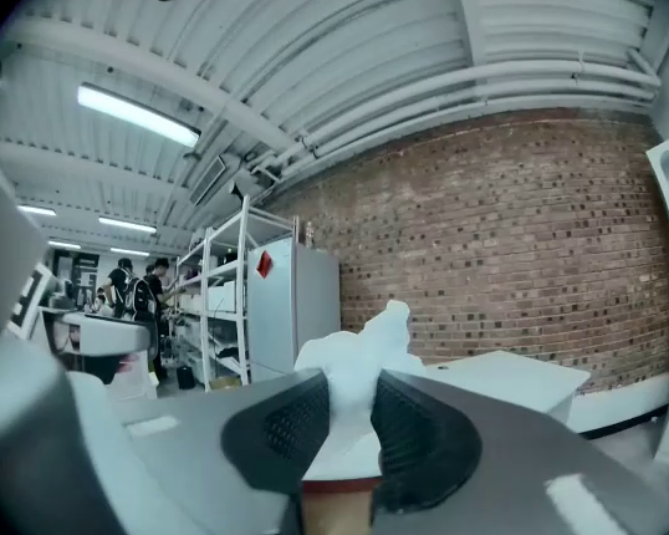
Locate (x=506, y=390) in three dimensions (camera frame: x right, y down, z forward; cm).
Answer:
(61.0, 44.2, 43.0)

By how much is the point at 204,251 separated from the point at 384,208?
204.6 centimetres

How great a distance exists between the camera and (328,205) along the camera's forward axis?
1.796m

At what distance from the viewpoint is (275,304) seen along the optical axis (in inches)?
45.60

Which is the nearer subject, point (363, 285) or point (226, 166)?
point (363, 285)

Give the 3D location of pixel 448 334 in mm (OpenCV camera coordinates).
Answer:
(731, 431, 1039)

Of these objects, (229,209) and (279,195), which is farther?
(229,209)

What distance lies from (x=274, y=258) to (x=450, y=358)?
1333 mm

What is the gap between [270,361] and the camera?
3.731ft

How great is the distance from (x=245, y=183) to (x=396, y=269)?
201.7cm

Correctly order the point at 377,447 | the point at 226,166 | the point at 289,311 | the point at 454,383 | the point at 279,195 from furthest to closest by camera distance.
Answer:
the point at 279,195 > the point at 226,166 > the point at 289,311 > the point at 454,383 > the point at 377,447

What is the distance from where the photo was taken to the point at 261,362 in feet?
3.911

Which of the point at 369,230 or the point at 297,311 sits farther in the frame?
the point at 369,230

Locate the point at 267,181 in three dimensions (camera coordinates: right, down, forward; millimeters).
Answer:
(-826, -1056, 2178)

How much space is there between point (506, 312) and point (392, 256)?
0.862m

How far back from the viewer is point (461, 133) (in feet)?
3.581

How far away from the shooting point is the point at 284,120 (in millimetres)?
1617

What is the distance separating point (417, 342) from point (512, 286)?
0.725m

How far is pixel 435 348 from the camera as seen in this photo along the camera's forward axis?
1.071 m

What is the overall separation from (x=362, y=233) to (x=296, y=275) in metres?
0.682

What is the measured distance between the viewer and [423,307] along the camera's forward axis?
1.164m

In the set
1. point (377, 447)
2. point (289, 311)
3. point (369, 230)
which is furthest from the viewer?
point (369, 230)

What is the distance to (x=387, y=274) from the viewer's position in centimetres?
135.6
